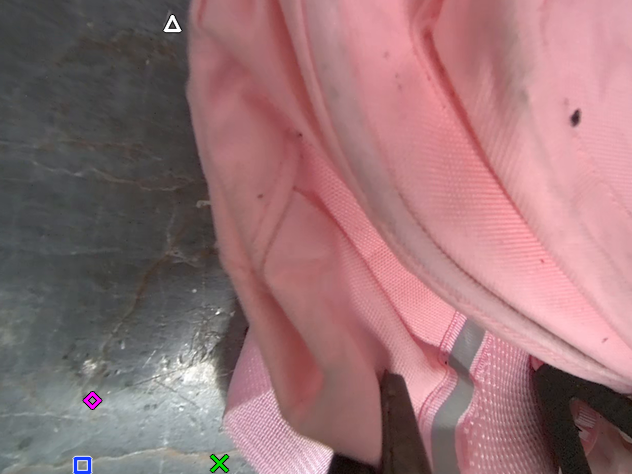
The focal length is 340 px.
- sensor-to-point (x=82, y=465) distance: 4.8 inches
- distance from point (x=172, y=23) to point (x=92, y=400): 4.1 inches
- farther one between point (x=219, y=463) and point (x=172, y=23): point (x=219, y=463)
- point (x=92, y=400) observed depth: 4.7 inches
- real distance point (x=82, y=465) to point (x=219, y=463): 1.6 inches
